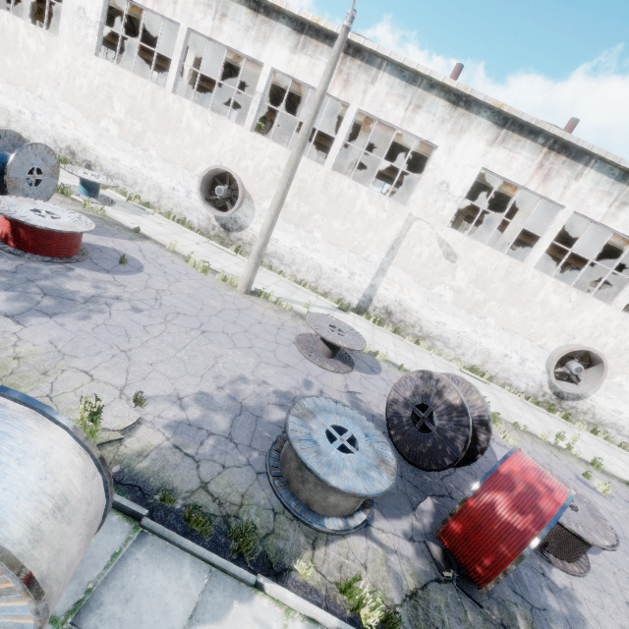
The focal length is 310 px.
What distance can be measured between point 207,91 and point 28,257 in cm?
3159

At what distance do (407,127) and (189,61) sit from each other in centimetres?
1237

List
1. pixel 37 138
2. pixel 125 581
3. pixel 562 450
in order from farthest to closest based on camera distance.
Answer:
pixel 37 138, pixel 562 450, pixel 125 581

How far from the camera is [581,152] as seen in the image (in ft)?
40.1

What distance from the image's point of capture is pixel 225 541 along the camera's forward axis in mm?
3994

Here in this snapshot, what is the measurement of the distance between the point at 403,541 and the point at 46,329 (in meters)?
7.31

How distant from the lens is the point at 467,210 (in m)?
27.1

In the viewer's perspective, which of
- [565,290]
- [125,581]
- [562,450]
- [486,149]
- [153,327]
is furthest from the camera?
[565,290]

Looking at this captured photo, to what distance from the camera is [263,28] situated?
13.1 m

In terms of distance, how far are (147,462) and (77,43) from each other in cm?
1984

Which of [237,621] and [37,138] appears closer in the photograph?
[237,621]

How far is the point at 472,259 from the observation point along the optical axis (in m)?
14.0

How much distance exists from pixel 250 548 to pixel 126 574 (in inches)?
55.0

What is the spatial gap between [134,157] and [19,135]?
21.1 feet

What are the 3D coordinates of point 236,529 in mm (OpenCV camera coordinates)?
(-1008, 2771, 4059)

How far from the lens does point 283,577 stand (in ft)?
12.8

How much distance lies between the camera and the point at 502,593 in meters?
5.09

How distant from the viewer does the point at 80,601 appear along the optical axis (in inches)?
117

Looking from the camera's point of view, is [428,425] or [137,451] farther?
[428,425]

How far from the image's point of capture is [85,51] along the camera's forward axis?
1462 cm

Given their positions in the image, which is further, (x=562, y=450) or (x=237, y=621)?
(x=562, y=450)

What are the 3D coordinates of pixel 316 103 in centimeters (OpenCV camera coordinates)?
(7, -634, 946)

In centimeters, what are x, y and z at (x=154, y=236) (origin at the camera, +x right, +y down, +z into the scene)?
(-633, -310, 1246)
